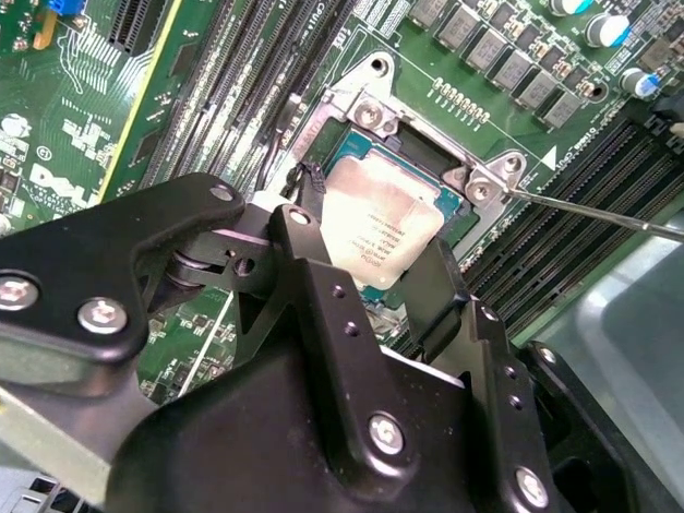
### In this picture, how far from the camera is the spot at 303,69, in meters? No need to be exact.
0.13 m

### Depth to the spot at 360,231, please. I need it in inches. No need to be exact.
6 in

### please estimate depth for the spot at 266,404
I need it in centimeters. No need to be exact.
7 cm

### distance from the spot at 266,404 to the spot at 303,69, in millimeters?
106 mm

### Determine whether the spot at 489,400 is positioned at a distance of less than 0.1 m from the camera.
Yes

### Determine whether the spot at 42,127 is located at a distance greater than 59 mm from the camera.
Yes

